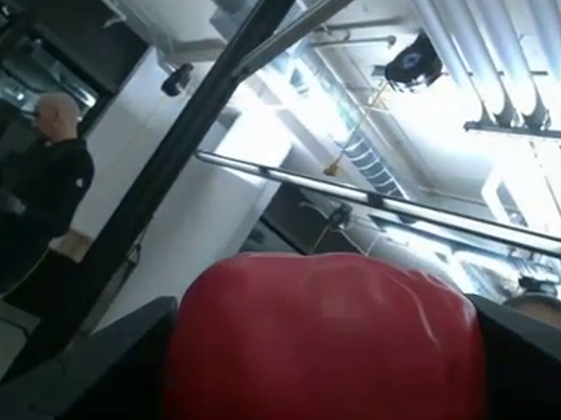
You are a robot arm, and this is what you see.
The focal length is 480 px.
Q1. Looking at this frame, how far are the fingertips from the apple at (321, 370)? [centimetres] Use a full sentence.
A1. The apple at (321, 370) lies roughly 2.9 centimetres from the fingertips.

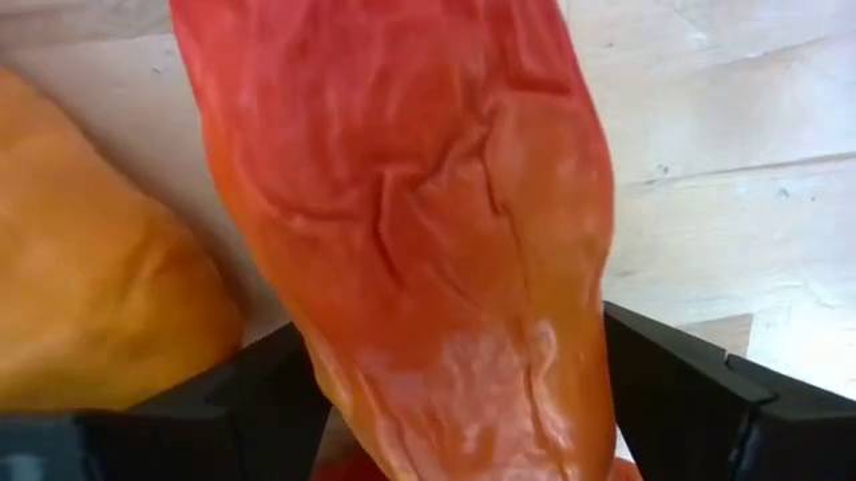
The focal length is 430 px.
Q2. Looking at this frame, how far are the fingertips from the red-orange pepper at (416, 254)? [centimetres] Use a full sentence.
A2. The red-orange pepper at (416, 254) lies roughly 4.9 centimetres from the fingertips.

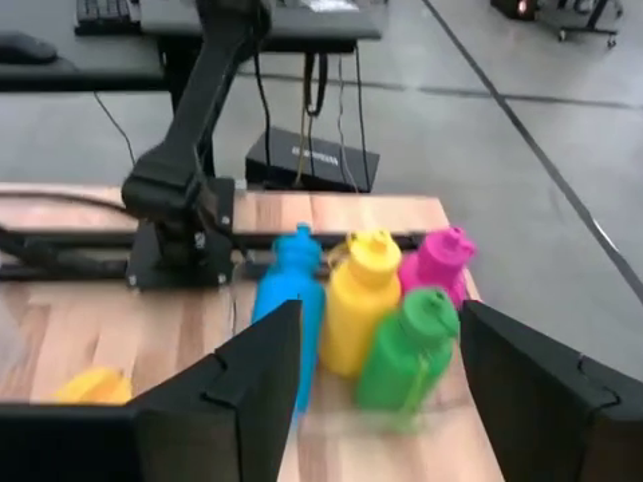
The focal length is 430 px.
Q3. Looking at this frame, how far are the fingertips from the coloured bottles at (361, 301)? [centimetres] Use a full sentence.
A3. The coloured bottles at (361, 301) lies roughly 30.4 centimetres from the fingertips.

